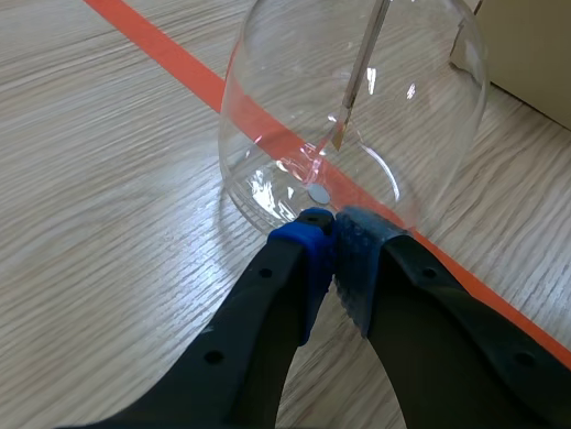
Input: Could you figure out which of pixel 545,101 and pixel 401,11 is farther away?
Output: Pixel 545,101
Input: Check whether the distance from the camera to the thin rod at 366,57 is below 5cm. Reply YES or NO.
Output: NO
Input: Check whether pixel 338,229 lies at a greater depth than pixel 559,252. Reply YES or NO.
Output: NO
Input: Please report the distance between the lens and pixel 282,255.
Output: 10.2cm
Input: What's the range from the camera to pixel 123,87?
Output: 22.4cm
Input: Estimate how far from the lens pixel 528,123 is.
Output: 25.4cm
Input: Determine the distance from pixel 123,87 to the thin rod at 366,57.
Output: 14.6cm
